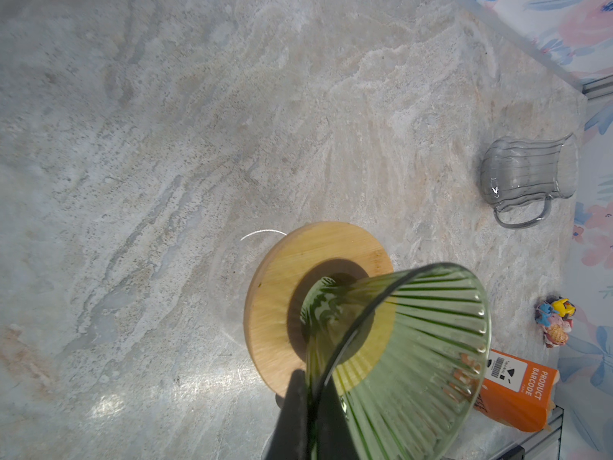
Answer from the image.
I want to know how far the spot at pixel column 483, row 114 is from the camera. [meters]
0.398m
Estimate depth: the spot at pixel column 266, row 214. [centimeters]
25.5cm
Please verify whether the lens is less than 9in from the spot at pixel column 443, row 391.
Yes
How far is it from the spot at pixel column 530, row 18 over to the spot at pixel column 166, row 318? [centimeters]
67.3cm
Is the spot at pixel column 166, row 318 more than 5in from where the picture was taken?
Yes
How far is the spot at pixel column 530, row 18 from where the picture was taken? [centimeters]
42.8cm
